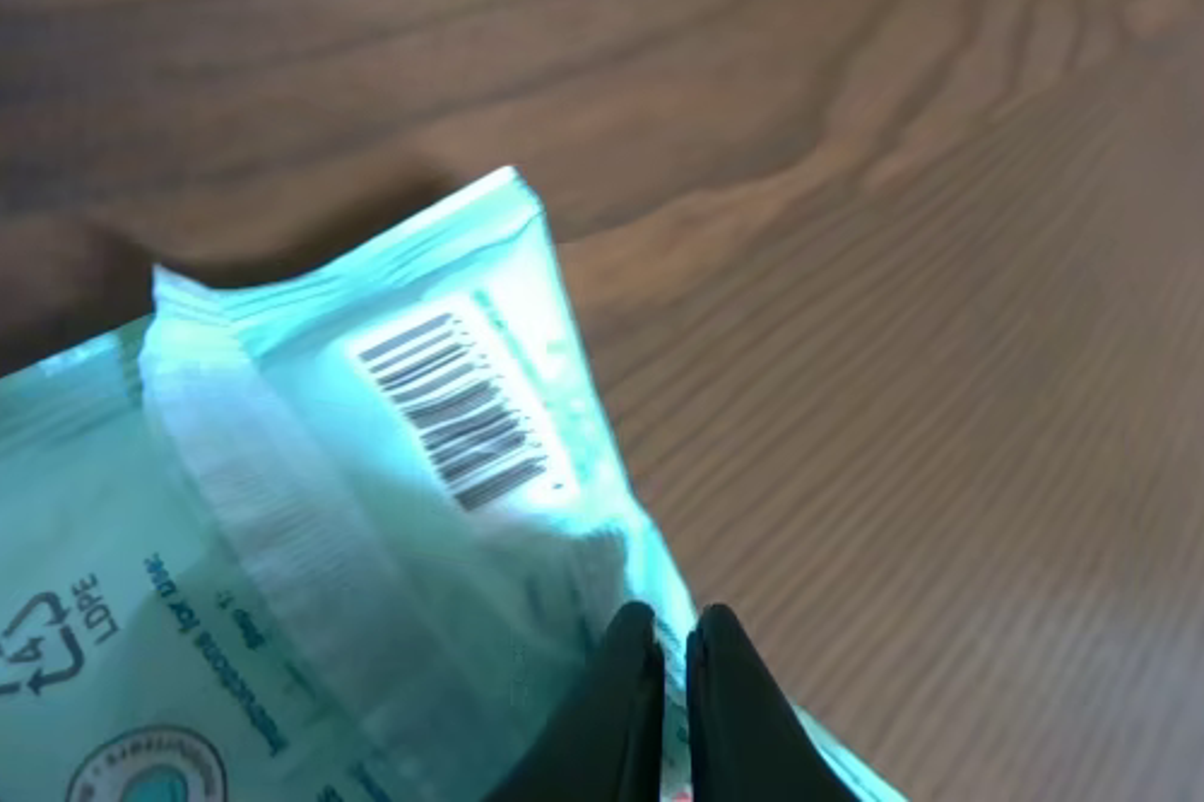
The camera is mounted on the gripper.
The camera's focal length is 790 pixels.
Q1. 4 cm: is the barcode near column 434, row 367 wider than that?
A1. No

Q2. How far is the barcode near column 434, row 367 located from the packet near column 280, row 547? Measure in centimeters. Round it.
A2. 3 cm

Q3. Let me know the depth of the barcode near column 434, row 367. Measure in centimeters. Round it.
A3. 10 cm

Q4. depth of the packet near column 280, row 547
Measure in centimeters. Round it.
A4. 9 cm

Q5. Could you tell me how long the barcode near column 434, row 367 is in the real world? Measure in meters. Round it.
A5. 0.03 m

